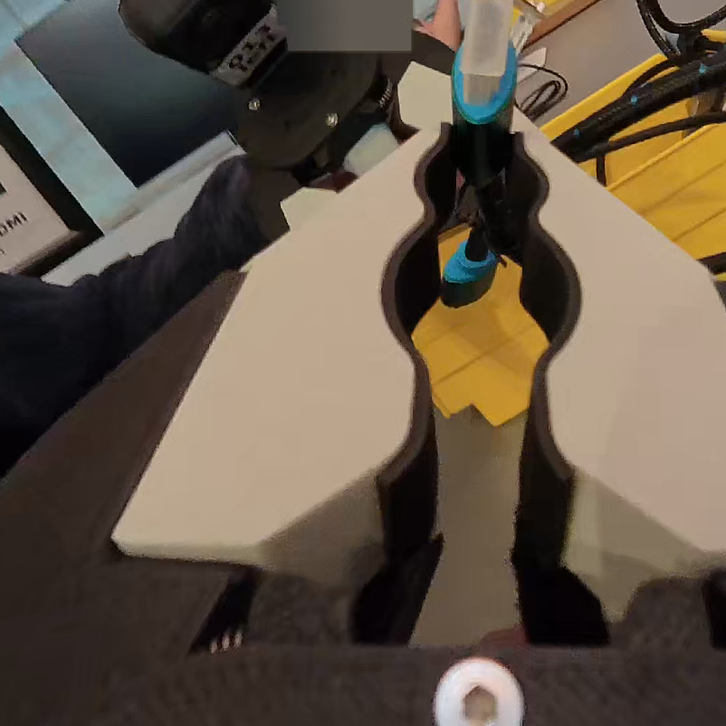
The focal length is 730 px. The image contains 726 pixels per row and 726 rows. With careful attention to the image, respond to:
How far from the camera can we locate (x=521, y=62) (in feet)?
5.152

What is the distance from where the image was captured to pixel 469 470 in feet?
1.492

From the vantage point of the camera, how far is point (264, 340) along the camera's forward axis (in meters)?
0.089

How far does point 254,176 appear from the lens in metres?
0.323

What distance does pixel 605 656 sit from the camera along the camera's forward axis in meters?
0.056

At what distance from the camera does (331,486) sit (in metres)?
0.073
